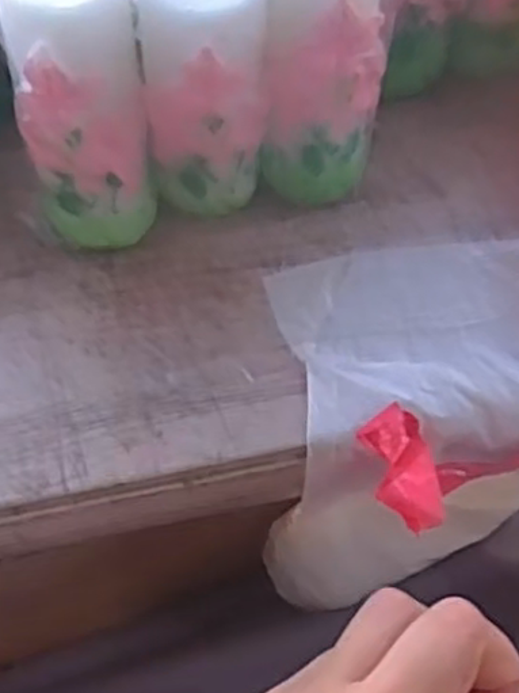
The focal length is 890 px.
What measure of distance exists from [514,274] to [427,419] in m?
0.069

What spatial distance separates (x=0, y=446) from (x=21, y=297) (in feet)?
0.194

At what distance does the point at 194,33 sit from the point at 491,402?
16.0cm

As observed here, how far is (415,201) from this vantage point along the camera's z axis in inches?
14.19

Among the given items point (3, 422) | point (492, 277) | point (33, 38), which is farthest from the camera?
point (492, 277)

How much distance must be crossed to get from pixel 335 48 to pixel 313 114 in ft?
0.101

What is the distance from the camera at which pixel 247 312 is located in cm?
33.3

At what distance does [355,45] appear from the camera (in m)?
0.286

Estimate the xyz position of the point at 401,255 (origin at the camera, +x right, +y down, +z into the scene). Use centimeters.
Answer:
(5.4, -3.4, 34.8)

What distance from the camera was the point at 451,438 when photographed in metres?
0.323

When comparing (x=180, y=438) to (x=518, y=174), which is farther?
(x=518, y=174)

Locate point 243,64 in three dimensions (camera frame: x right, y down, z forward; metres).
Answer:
(-0.005, -0.085, 0.281)

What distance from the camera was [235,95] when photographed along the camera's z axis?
291mm

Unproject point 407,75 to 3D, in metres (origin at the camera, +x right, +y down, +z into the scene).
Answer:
(0.058, -0.106, 0.365)

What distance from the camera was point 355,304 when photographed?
336 millimetres

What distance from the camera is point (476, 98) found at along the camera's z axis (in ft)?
1.248

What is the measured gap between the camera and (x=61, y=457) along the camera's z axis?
1.005 ft

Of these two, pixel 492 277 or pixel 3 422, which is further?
pixel 492 277

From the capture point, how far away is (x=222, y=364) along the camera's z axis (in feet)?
1.065

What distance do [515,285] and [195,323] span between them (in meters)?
0.121

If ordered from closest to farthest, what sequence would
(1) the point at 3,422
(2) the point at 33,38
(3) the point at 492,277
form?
1. (2) the point at 33,38
2. (1) the point at 3,422
3. (3) the point at 492,277

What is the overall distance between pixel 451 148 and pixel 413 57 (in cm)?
3.8
